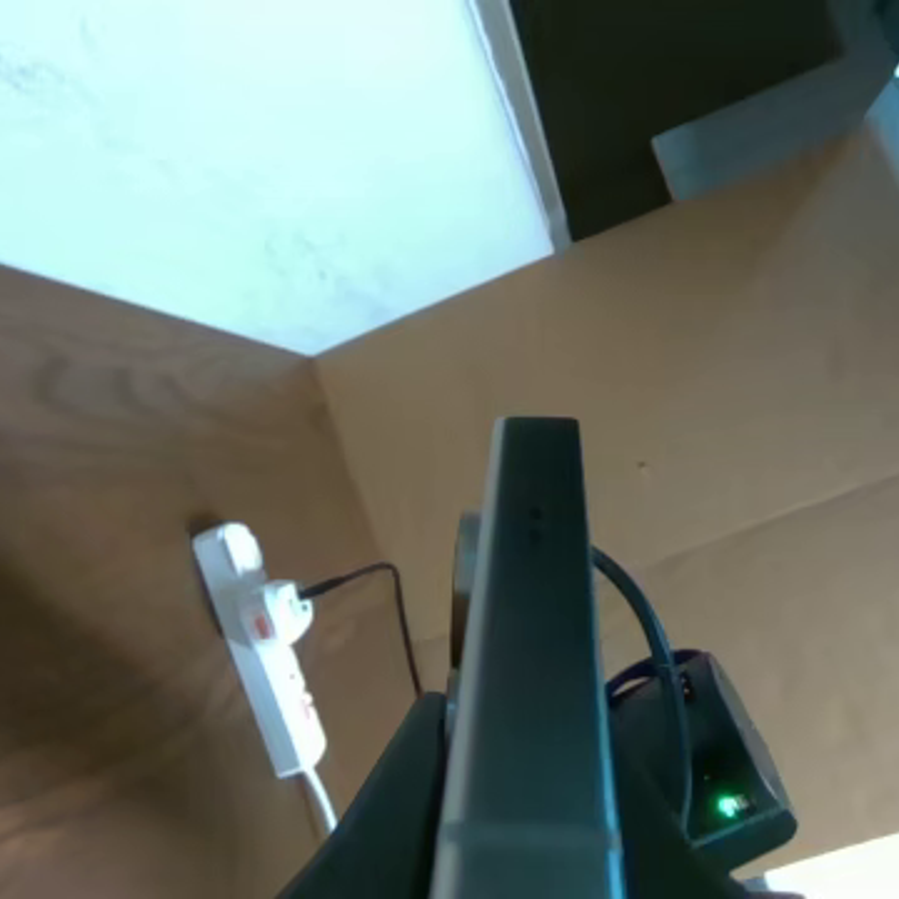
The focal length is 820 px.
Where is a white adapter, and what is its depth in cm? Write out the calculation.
Pixel: (263, 613)
Endpoints: (230, 522), (320, 757)
Apparent size = √((320 - 230)² + (757 - 522)²) = 252 px
Physical size ≈ 20.7 cm
Depth = focal length × physical size / apparent size = 820 × 20.7 / 252 = 67.4 cm
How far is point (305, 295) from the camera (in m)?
0.85
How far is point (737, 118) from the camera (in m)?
1.00
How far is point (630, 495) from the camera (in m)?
1.02
